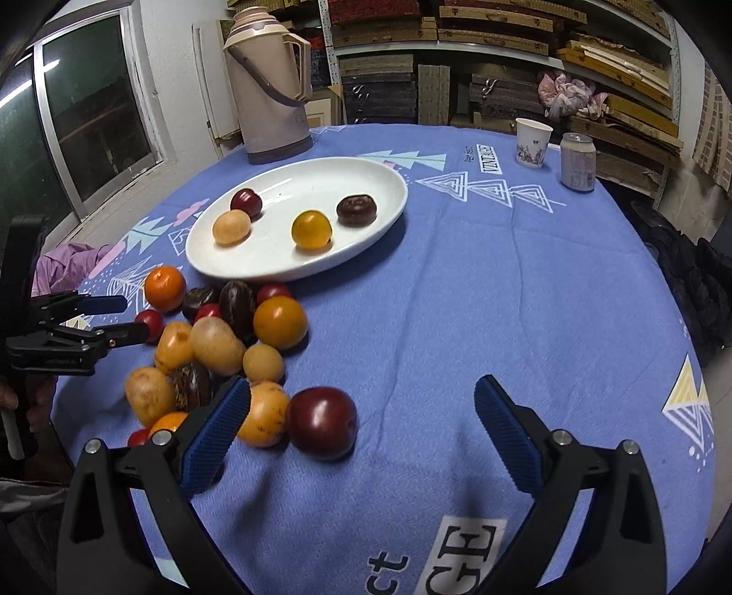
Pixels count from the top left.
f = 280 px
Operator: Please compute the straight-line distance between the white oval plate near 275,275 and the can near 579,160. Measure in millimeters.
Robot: The distance is about 458 mm.
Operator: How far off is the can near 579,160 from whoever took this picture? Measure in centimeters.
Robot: 29.6 cm from the camera.
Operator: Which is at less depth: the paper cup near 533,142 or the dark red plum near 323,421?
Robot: That would be the dark red plum.
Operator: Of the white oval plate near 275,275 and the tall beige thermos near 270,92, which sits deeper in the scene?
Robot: The more distant is the tall beige thermos.
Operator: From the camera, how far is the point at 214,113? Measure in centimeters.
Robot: About 120.6 cm from the camera.
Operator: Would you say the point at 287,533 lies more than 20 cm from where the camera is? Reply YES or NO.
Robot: NO
